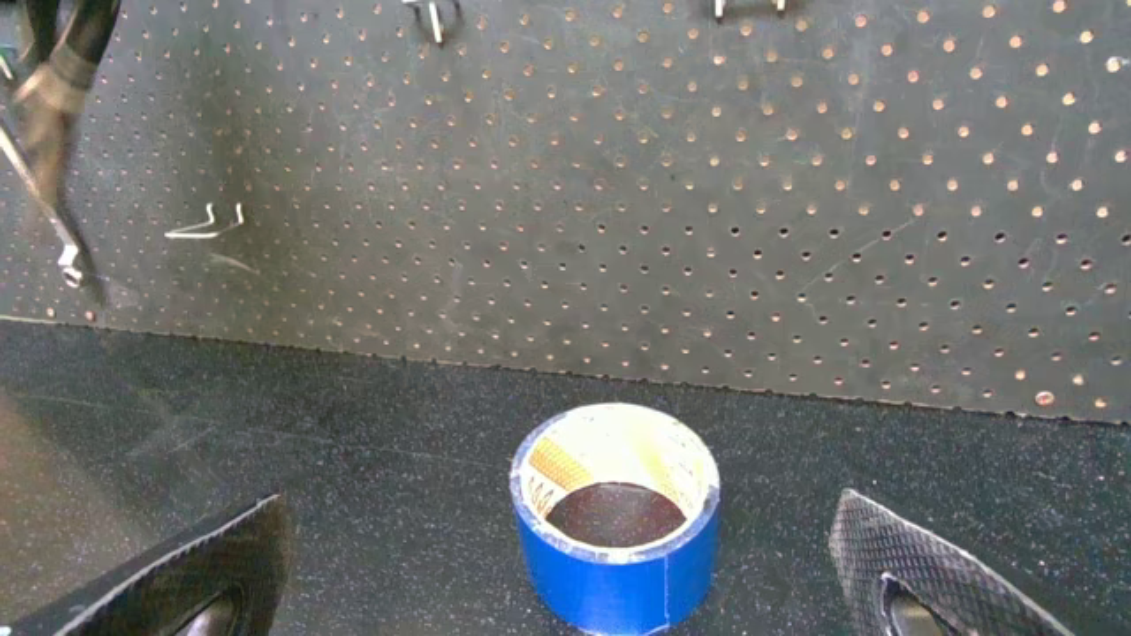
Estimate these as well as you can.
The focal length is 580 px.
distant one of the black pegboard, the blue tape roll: black pegboard
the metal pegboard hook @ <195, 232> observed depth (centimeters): 44.5
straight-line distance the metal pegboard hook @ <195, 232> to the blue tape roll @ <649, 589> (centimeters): 42.4
